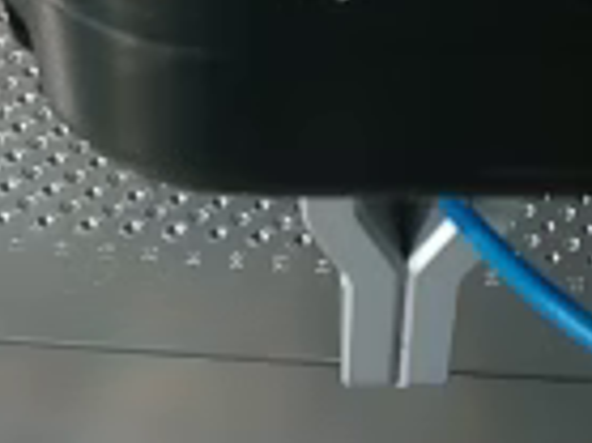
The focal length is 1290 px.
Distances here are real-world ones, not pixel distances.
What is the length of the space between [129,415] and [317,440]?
0.078m

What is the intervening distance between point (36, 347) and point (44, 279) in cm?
3.6

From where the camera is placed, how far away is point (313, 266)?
23.50 inches

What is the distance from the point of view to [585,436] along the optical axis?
0.547 metres

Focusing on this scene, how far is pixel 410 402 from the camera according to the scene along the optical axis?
550 millimetres

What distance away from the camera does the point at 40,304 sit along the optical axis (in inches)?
22.28

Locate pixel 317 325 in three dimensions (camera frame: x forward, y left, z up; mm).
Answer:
(573, -9, -46)

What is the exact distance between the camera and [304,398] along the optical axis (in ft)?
1.792

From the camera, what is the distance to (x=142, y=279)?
22.85 inches

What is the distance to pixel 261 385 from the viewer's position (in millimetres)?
549

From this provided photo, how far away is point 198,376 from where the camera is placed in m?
0.548

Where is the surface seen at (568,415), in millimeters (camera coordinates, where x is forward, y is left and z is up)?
(554, -118, -84)

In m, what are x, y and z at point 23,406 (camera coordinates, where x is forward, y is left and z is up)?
(0.529, 0.112, -0.076)

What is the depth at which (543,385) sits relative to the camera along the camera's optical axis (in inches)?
22.18
